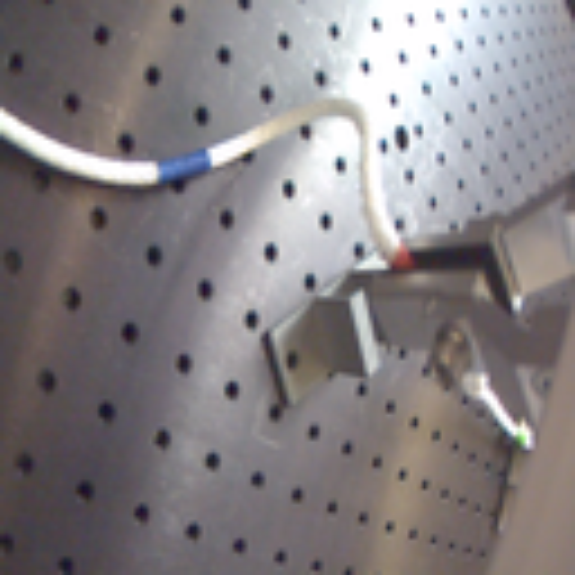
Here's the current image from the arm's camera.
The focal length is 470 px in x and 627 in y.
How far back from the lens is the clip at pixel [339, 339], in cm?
21.7
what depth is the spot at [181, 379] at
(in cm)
18.7
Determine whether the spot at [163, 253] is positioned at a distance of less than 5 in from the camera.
no
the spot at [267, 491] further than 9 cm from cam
yes
